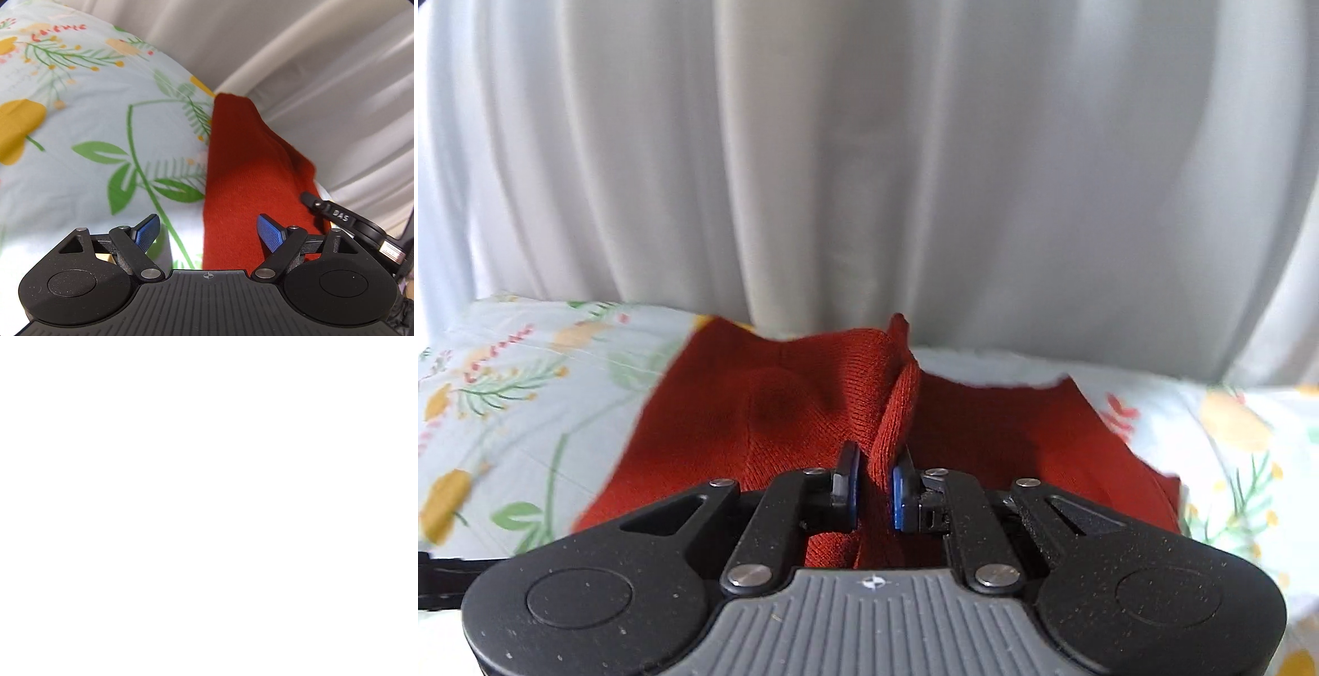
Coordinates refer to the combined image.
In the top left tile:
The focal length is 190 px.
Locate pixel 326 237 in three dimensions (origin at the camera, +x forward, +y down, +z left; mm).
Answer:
(83, 34, -62)

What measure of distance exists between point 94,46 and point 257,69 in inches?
11.34

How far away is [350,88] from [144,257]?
1.553 feet

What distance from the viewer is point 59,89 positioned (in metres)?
0.16

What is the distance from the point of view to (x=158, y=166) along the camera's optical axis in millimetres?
204

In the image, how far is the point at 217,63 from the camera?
342 millimetres

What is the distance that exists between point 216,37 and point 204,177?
270 mm

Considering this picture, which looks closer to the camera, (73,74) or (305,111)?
(73,74)

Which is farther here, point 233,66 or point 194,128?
point 233,66

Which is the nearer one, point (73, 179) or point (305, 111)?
point (73, 179)

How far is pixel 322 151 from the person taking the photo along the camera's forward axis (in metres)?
0.46

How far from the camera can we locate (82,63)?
19.7cm

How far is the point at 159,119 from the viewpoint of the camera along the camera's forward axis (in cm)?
23.9

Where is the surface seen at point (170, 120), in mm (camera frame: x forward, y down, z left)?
(250, -68, 50)

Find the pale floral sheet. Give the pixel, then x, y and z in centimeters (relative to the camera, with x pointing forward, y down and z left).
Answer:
(77,124), at (16.5, -4.9, 13.6)

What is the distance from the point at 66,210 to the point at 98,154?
65mm

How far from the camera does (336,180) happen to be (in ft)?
1.71

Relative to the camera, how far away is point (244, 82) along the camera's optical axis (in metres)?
0.34
